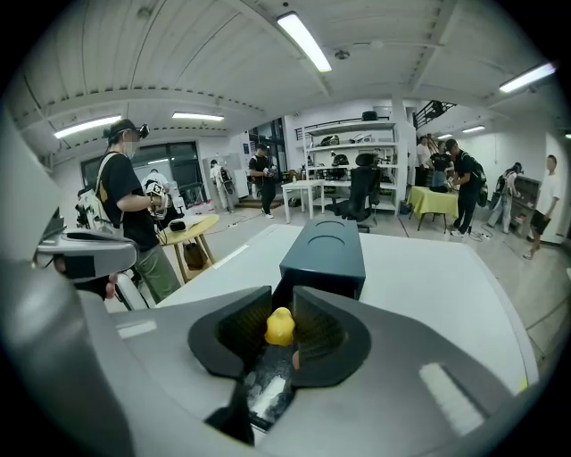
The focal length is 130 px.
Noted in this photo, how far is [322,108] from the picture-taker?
6.190 m

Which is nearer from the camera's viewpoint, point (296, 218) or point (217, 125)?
point (296, 218)

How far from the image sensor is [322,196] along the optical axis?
2848mm

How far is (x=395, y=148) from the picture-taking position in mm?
2163

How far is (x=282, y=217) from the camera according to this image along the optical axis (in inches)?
122.92

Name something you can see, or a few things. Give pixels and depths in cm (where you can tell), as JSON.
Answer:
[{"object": "dark teal drawer cabinet", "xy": [326, 249], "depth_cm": 27.2}, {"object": "yellow-handled screwdriver", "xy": [281, 328]}]

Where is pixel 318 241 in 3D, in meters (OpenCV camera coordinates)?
(0.082, 0.043, 0.307)

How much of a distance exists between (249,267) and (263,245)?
0.110 m

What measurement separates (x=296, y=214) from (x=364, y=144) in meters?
2.078

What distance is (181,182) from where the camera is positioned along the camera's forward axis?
378.1 cm

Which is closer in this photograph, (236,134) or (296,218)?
(296,218)

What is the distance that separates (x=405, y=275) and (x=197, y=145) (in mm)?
5572

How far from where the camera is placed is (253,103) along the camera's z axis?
2.760 meters

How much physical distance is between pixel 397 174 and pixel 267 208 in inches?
118.19

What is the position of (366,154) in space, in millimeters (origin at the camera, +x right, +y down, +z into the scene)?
(931, -772, 1290)

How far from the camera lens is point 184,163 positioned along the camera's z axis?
3750 millimetres

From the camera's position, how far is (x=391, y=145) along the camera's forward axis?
2.033 meters

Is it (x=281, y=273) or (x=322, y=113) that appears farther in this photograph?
(x=322, y=113)
